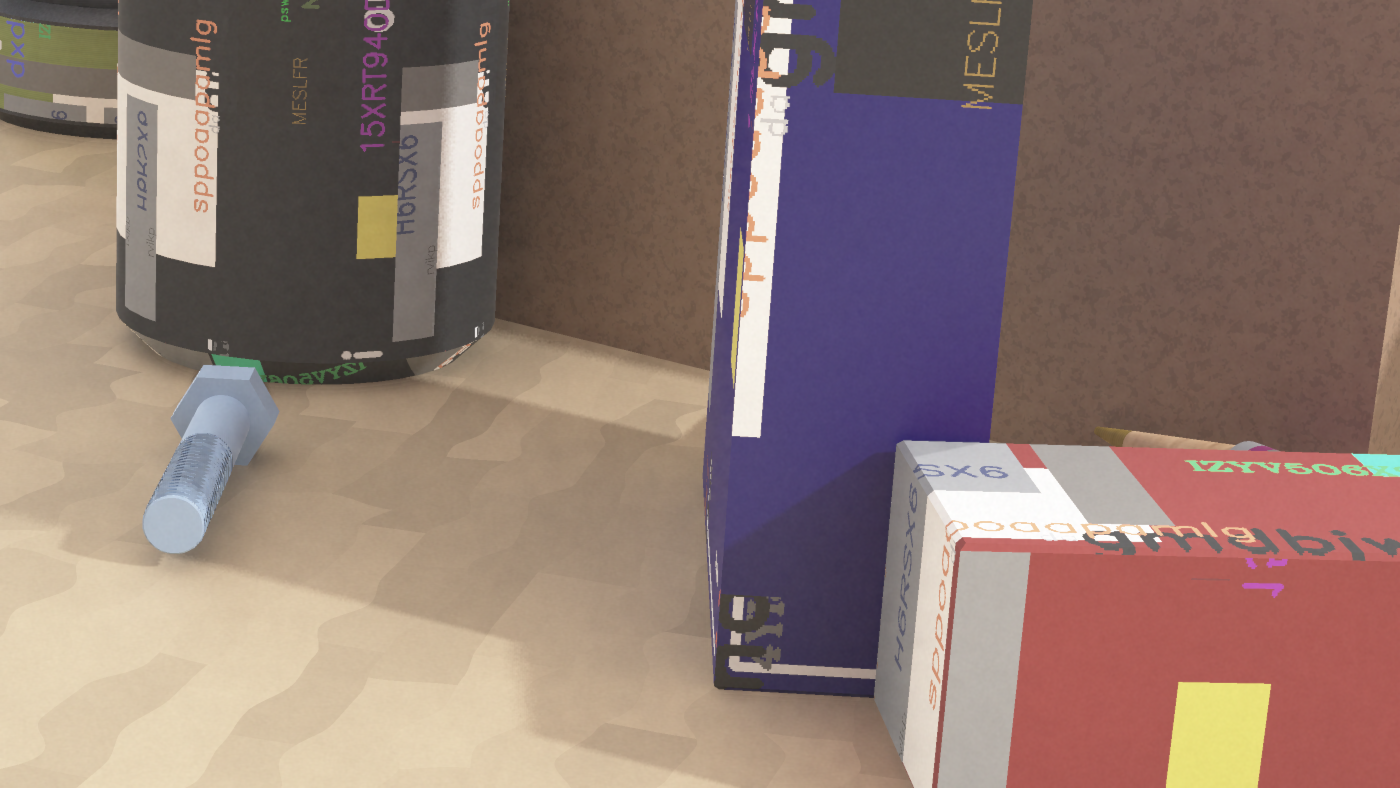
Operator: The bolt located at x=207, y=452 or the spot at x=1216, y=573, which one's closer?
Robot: The spot at x=1216, y=573.
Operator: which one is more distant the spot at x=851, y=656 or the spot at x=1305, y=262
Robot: The spot at x=1305, y=262.
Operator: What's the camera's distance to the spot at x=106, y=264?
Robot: 61.8 cm.
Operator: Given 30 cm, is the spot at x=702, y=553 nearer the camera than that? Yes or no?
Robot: No.
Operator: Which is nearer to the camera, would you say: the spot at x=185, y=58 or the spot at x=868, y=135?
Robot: The spot at x=868, y=135.
